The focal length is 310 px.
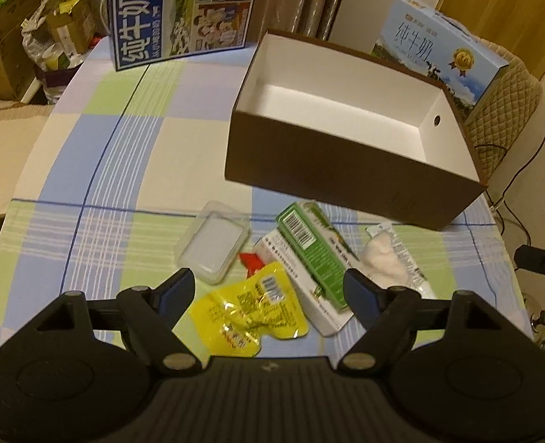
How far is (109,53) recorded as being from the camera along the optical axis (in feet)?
1.630

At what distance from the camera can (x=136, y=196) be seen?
359 mm

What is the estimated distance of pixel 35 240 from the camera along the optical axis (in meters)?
0.294

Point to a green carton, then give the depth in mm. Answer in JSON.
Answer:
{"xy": [315, 255], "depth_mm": 295}

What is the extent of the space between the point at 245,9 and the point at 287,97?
20.8 cm

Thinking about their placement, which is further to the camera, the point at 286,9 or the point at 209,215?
the point at 286,9

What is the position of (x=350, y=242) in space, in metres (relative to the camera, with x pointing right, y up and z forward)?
(0.101, -0.028, 0.390)

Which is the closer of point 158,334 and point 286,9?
point 158,334

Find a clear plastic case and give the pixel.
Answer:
(212, 243)

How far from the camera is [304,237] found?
0.299 metres

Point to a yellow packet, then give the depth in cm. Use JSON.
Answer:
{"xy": [253, 313], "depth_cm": 29.2}

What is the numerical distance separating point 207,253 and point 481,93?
57.3cm

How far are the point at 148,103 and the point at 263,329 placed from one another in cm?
38.3

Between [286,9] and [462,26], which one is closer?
[462,26]

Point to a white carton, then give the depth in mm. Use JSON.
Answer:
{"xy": [302, 288], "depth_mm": 304}

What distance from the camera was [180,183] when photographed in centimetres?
38.3

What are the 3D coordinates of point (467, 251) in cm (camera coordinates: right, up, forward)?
(31.2, -5.4, 42.0)

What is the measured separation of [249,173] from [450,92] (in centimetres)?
46.6

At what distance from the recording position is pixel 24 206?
0.310 metres

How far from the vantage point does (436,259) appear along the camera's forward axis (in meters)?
0.401

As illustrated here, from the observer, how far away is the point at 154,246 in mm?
333

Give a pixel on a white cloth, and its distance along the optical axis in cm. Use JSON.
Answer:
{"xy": [385, 263], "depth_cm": 32.2}
